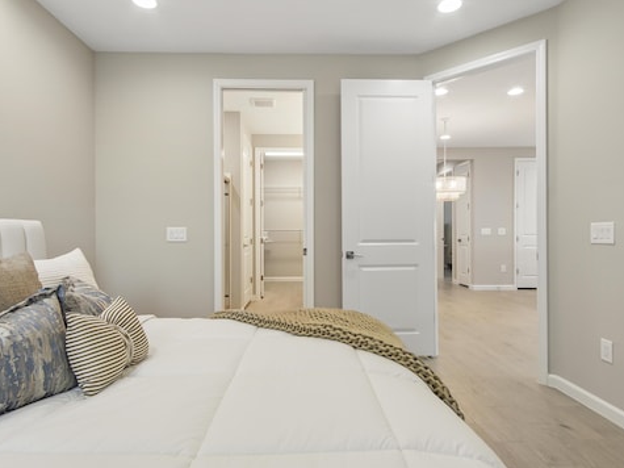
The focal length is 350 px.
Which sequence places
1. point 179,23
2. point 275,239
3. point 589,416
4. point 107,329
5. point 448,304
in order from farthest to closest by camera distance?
point 275,239
point 448,304
point 179,23
point 589,416
point 107,329

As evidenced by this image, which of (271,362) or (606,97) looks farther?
(606,97)

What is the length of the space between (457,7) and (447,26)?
0.24 m

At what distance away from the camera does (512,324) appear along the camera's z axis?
13.7 feet

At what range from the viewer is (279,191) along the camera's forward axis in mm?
7670

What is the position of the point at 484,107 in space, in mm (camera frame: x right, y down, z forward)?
(2272, -1677, 4633)

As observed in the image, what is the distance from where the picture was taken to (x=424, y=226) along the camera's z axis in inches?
117

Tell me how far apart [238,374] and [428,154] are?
2476 mm

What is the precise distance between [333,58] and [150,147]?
178 cm

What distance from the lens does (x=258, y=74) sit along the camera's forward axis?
9.97 ft

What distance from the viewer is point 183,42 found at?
9.35 ft

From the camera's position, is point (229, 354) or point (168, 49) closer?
point (229, 354)

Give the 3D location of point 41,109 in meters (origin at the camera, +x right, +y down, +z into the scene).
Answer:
(-1.85, -0.85, 2.35)

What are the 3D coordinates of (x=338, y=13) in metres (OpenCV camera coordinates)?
(0.19, -1.58, 2.49)

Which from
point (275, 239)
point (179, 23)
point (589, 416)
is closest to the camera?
point (589, 416)

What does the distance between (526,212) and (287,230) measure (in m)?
4.73

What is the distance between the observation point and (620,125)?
2033 mm

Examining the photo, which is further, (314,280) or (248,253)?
(248,253)

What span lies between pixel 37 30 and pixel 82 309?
2256 millimetres

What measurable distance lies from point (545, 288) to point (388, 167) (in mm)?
1476

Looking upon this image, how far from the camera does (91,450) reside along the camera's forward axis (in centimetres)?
72

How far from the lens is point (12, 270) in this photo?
1.27 metres

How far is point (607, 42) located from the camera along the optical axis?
83.2 inches
